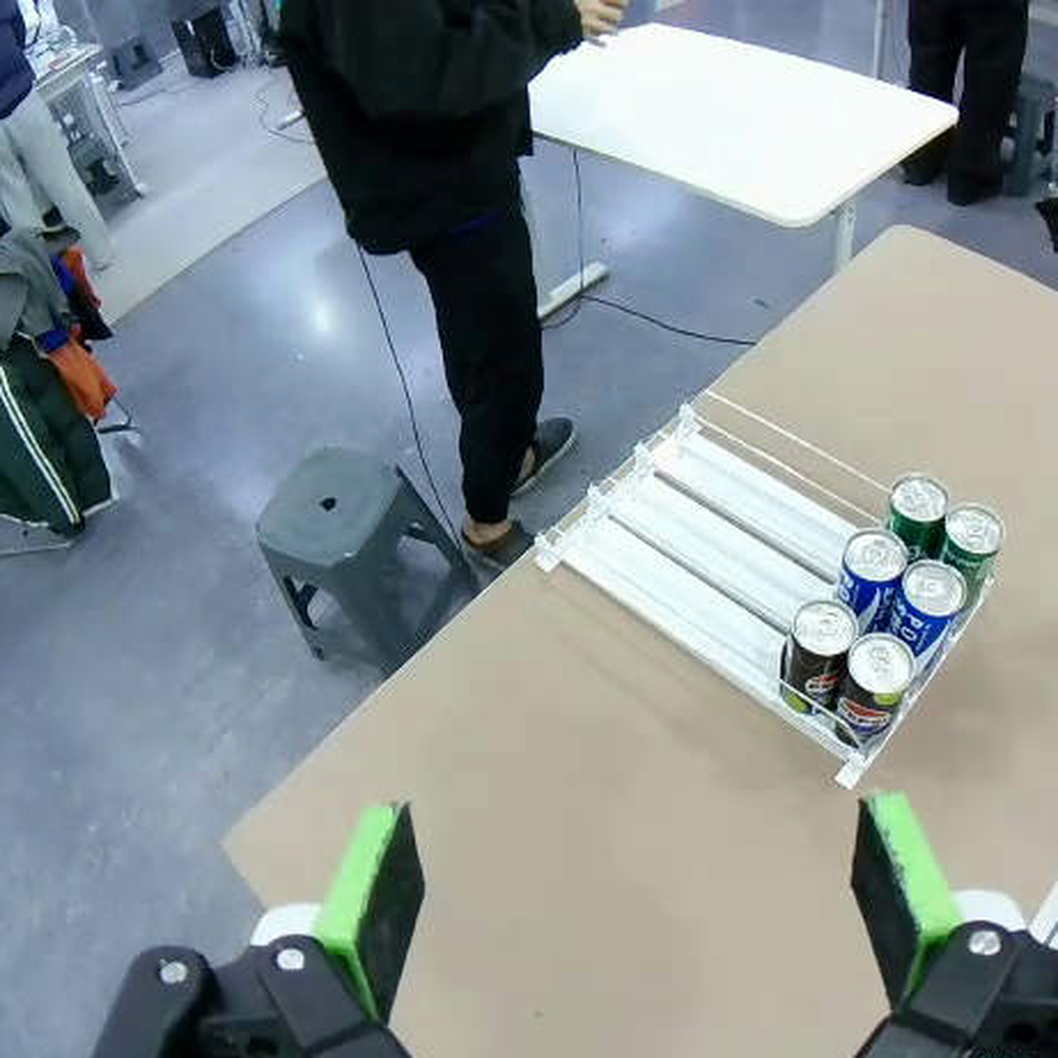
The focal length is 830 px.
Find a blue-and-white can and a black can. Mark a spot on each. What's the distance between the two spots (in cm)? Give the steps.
Blue-and-white can: pixel (935, 590), depth: about 61.0 cm
Black can: pixel (822, 636), depth: about 61.8 cm
Gap across the image: about 9.5 cm
Depth gap = 61.8 - 61.0 = 0.8 cm
Total distance = sqrt(gap across the image^2 + depth gap^2) = sqrt(9.5^2 + 0.8^2) = 9.5 cm
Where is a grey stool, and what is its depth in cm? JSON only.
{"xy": [338, 522], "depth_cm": 147.9}
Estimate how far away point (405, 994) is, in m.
0.593
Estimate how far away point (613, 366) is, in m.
2.262
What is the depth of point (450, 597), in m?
1.817
